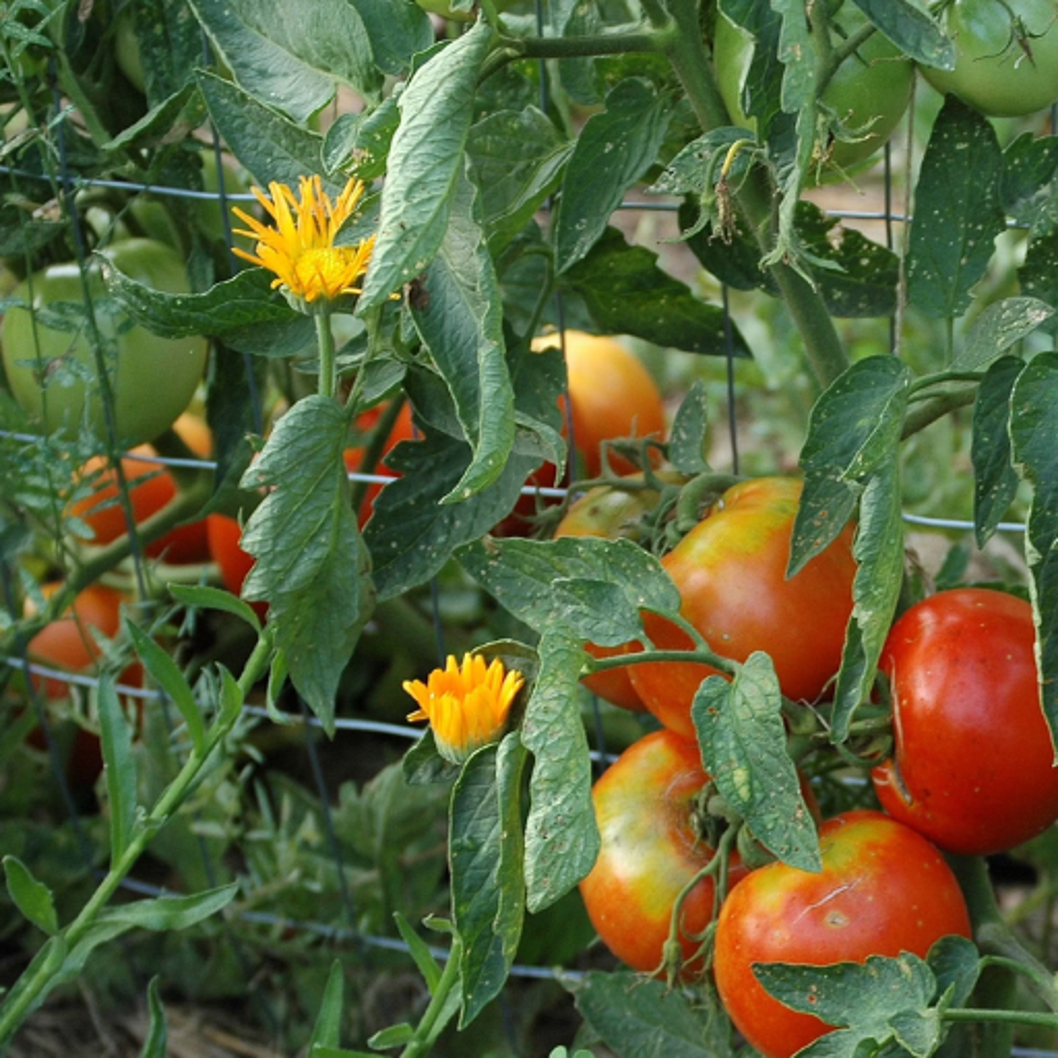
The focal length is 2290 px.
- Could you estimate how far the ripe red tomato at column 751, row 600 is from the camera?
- 64.9 centimeters
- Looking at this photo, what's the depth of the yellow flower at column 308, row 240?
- 59.3 centimeters
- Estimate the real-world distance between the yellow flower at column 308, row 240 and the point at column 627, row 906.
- 21.9 centimeters
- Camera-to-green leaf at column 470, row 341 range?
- 57.2 centimeters
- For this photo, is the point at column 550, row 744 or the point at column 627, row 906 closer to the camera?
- The point at column 550, row 744
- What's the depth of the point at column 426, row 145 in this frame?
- 53.3 centimeters
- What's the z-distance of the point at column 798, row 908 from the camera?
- 62.7 centimeters
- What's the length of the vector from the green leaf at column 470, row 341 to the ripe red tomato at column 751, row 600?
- 12.9 centimeters
